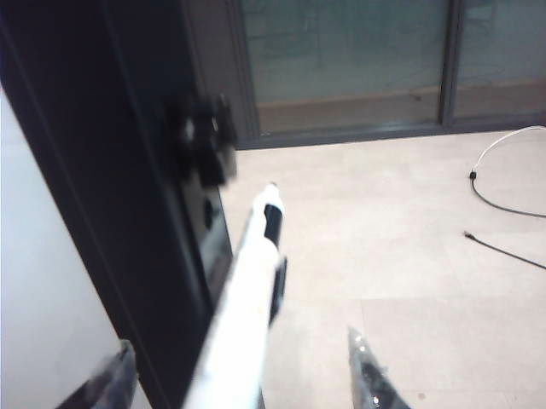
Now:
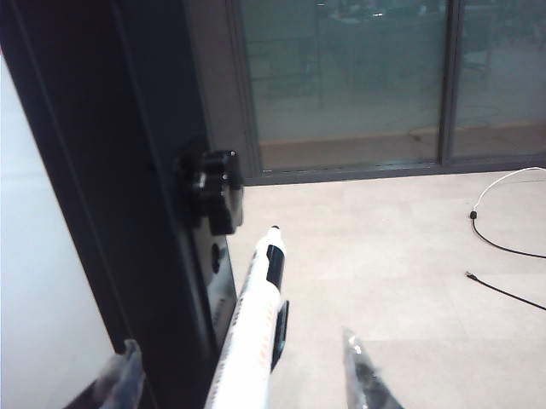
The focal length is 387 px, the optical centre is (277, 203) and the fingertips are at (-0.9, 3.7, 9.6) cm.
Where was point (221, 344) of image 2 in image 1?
[215, 301]
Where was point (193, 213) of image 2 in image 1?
[180, 164]
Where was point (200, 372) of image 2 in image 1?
[194, 331]
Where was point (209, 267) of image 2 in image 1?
[201, 224]
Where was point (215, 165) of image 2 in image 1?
[204, 114]
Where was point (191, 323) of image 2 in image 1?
[183, 281]
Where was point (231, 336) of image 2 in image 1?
[226, 291]
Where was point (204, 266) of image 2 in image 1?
[195, 222]
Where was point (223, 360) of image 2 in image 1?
[217, 315]
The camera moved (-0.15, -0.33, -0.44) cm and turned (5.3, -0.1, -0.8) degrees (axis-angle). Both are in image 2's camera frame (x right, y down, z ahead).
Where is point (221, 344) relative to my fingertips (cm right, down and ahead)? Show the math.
Match in image 1: (215, 301)
Lens distortion: small
With the camera's turn undone = (215, 301) rotated by (-5.3, 0.1, 0.8) degrees = (212, 339)
Parallax in x = 212 - 221 = -9 px, too small to triangulate
Estimated depth ≈ 11.8 cm
Right of the camera = (x - centre x) * depth / focal length = (221 - 277) * 11.8 / 387 = -1.7 cm
Down from the camera = (y - centre y) * depth / focal length = (344 - 203) * 11.8 / 387 = 4.3 cm
Offset = (right, down, depth) - fingertips = (-1.7, 4.3, 11.8) - (-0.9, 3.7, 9.6) = (-0.8, 0.6, 2.2) cm
If I closed now, would that point be between the fingertips? no
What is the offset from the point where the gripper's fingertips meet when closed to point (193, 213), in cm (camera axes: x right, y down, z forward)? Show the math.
Match in image 1: (180, 164)
Lens distortion: small
With the camera's turn undone = (180, 164) rotated by (-5.3, 0.1, 0.8) degrees = (182, 199)
Parallax in y = 199 - 213 = -14 px
Pixels from centre = 199 - 203 = -4 px
Depth = (focal length * move down - pixels from centre * move ahead) / parallax = (387 * (-0.33) - (-4) * (-0.44)) / (-14) = (-127.71 - 1.76) / (-14) = -129.47 / (-14) = 9.2 cm
Right of the camera = (x - centre x) * depth / focal length = (193 - 277) * 9.2 / 387 = -2.0 cm
Down from the camera = (y - centre y) * depth / focal length = (213 - 203) * 9.2 / 387 = 0.2 cm
Offset = (right, down, depth) - fingertips = (-2.0, 0.2, 9.2) - (-0.9, 3.7, 9.6) = (-1.1, -3.5, -0.4) cm
If I closed now, would that point be between the fingertips? no
